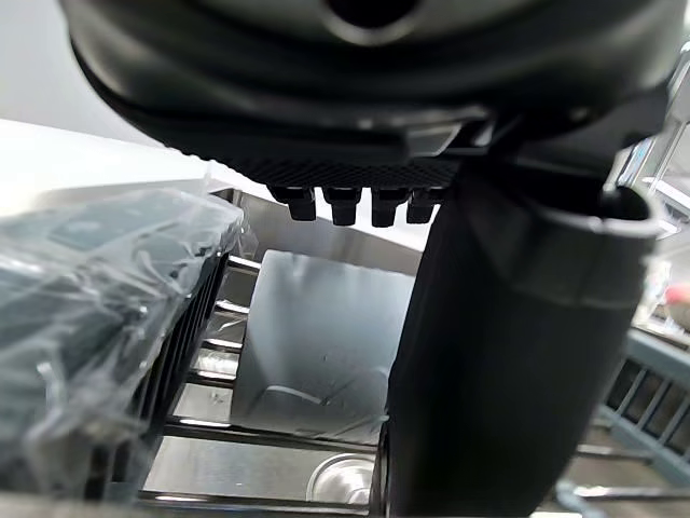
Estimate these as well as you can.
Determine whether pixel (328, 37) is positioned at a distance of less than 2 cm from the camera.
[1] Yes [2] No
2

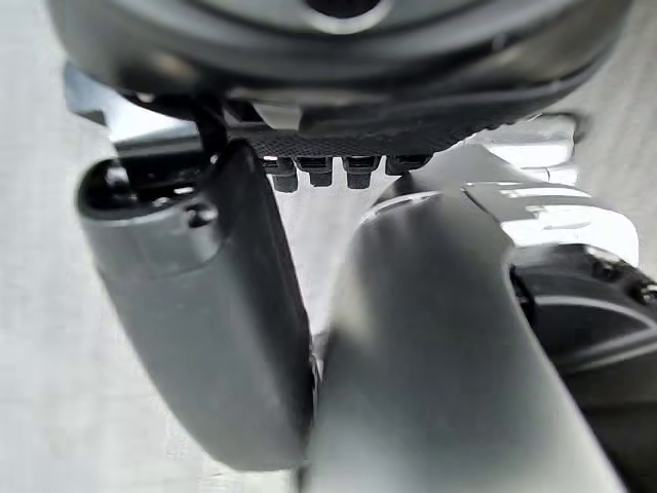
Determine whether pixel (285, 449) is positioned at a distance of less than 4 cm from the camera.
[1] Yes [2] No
2

